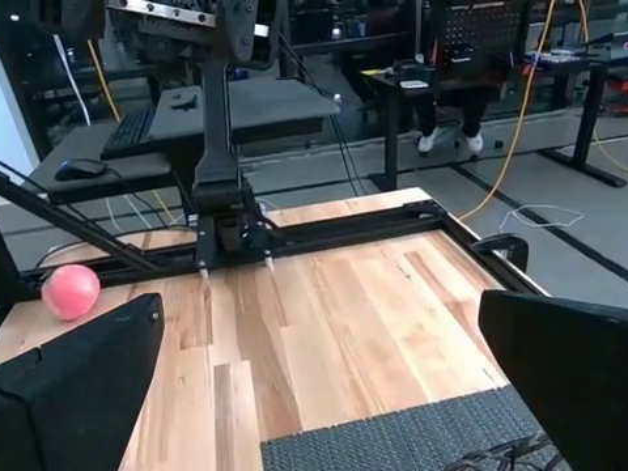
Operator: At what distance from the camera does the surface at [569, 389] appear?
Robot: 0.3 feet
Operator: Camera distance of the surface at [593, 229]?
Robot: 7.8 feet
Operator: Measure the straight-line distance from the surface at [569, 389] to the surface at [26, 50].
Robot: 12.2 feet
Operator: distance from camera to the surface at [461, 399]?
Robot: 1.5 feet
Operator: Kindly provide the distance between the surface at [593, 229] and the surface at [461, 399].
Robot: 7.7 feet
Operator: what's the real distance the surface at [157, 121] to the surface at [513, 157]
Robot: 9.9 feet
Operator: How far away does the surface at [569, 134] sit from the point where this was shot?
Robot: 11.9 feet
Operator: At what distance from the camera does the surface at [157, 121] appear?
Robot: 3.4 feet
